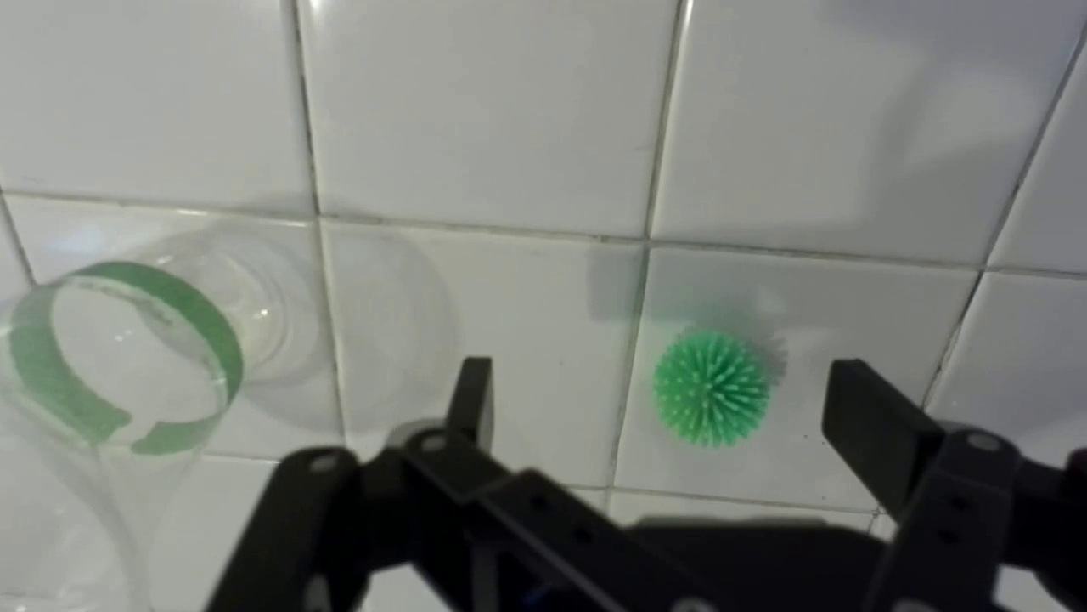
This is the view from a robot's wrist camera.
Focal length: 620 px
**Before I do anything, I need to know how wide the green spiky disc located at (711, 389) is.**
4 cm.

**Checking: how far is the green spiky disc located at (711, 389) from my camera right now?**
22 cm.

